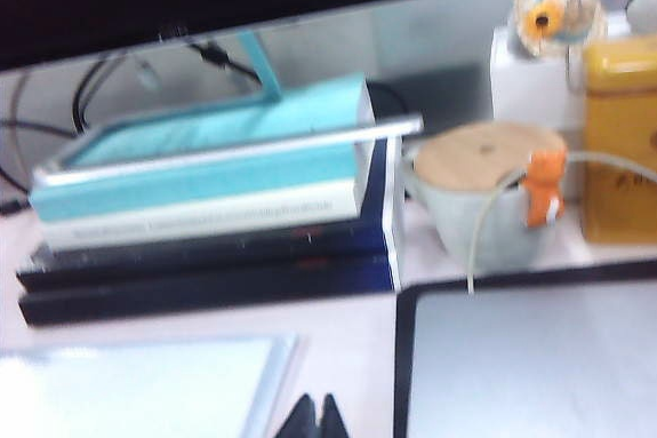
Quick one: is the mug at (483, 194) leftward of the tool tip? no
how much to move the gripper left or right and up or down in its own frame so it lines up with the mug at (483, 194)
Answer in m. right by 0.075 m / down by 0.085 m
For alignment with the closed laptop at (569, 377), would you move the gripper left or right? right
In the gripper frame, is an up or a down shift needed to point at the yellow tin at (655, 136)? down
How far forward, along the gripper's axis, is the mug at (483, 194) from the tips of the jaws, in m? 0.216 m
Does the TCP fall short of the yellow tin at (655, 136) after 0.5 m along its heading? no
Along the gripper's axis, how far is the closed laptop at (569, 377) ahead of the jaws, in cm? 10.8 cm
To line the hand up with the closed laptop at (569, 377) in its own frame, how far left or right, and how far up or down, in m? right by 0.102 m / down by 0.121 m
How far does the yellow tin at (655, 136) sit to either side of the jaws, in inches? right by 7.2 in
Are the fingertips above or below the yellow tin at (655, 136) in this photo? below
